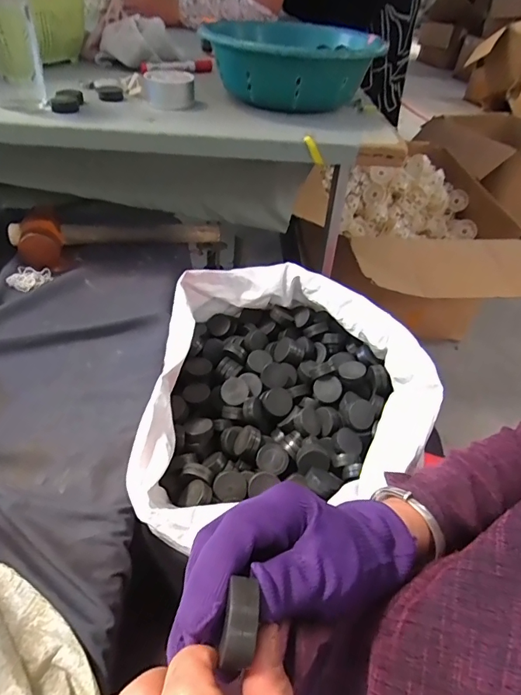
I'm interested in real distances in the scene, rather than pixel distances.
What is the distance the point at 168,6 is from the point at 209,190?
85.3cm

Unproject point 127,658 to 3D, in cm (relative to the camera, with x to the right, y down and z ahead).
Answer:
(-11.9, 27.7, 37.8)

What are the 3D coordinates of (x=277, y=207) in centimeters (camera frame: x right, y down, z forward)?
(2.9, -23.6, 71.6)

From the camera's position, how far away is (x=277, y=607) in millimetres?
185

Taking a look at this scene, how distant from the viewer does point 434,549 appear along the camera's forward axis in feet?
0.94

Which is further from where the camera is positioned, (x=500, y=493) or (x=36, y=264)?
(x=36, y=264)

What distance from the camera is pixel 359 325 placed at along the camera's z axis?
1.734 ft

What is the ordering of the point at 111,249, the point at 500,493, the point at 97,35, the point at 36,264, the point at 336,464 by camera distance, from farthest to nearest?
the point at 97,35, the point at 111,249, the point at 36,264, the point at 336,464, the point at 500,493

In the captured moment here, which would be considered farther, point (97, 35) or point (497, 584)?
point (97, 35)

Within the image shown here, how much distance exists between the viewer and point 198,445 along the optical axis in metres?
0.46

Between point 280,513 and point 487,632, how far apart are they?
113 mm

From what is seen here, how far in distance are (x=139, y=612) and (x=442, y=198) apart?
1320mm

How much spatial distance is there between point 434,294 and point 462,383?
0.38m

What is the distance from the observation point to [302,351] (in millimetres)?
547

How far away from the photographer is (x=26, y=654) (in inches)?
11.18

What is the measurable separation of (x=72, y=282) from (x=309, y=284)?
32.4cm

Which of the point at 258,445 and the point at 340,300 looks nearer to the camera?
the point at 258,445

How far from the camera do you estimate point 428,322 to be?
4.083 ft

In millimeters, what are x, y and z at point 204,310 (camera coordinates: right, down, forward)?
(-77, -51, 584)

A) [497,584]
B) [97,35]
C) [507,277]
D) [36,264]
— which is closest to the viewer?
[497,584]

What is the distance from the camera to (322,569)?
215mm

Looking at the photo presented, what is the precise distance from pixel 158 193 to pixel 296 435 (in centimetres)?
46.2

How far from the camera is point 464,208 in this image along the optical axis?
1334mm
